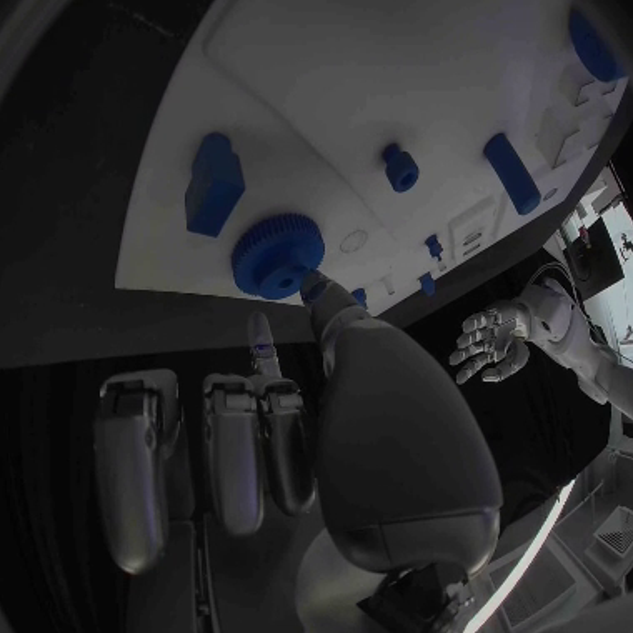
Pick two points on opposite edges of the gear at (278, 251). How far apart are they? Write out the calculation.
Actual size ≈ 5.4 cm
Edges: (246, 291), (307, 217)
Size in the image = √((307 - 246)² + (291 - 217)²) = 96 px
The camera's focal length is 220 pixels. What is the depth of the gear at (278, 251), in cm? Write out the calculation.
Depth = focal length · actual size / size in the image = 220 · 5.4 / 96 = 12.4 cm
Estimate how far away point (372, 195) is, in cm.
10.6
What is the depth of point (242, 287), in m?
0.13
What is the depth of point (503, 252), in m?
0.36
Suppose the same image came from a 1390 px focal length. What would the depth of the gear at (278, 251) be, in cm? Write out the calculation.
Depth = focal length · actual size / size in the image = 1390 · 5.4 / 96 = 78.2 cm
